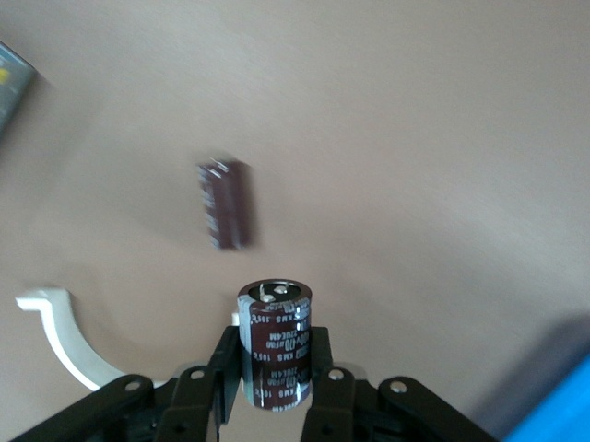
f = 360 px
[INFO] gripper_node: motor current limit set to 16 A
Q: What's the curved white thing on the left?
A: A curved white strip, possibly plastic
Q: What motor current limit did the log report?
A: 16 A
Q: What's the distance to the surface at x=560, y=395 from the camera position? (in inches) Number only.
A: 10.2
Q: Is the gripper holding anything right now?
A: Yes, there's a brown cylindrical capacitor between its black jaws.
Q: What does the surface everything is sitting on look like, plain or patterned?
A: It's a plain beige-grey surface with no obvious pattern.
Q: Need depth of the dark cylindrical electrolytic capacitor at x=274, y=346 from the camera. (in inches) Number only.
A: 5.5
Q: i need the depth for the spot at x=225, y=203
(in inches) Number only.
A: 9.8
